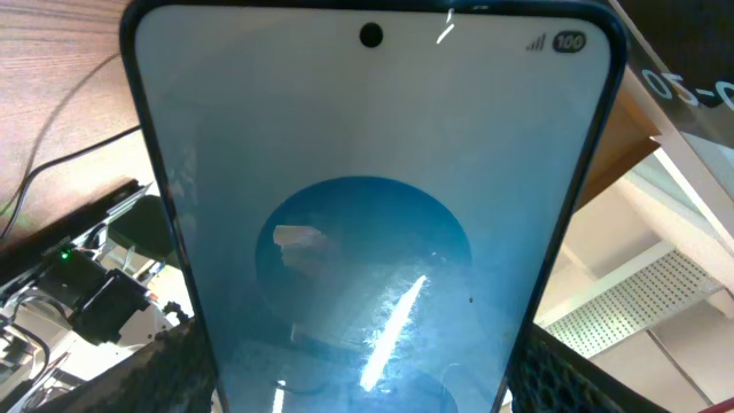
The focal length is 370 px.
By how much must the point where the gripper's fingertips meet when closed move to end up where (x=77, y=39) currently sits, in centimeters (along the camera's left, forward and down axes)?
(21.0, 17.2, -15.5)

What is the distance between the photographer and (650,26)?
25.26 inches

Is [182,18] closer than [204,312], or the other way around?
[182,18]

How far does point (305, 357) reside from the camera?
8.9 cm

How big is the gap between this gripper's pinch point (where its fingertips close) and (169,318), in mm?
492

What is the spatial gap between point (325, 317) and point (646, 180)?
87.46 inches

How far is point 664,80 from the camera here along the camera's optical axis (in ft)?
2.402

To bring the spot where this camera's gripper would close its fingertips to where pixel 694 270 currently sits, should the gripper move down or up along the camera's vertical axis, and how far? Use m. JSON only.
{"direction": "down", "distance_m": 0.340}

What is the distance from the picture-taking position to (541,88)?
0.060m

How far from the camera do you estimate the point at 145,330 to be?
0.482 metres

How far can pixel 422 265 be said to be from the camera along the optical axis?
7.6 cm

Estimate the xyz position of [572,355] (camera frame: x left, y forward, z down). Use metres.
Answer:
(-0.041, 0.073, 0.029)

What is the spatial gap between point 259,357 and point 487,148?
0.070 meters

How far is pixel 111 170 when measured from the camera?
51.1 centimetres

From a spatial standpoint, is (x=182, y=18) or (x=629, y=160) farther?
(x=629, y=160)

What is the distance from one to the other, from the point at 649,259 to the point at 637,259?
0.296ft

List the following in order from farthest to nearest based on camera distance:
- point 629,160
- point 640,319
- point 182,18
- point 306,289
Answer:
point 640,319, point 629,160, point 306,289, point 182,18

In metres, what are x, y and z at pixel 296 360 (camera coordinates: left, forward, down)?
(0.017, 0.090, 0.037)

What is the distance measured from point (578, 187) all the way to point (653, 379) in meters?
2.807

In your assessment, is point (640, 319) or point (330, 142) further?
point (640, 319)

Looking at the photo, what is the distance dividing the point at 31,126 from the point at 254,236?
341 mm

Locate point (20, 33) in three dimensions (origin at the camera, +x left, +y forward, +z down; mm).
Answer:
(210, 224, -105)

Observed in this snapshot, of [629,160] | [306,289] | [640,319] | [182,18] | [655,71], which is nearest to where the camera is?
[182,18]

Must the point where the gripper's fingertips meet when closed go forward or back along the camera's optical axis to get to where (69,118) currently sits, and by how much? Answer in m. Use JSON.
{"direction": "forward", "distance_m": 0.237}

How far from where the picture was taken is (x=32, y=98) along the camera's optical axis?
10.79 inches

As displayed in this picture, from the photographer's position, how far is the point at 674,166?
1.004 meters

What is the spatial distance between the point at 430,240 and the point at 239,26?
50 millimetres
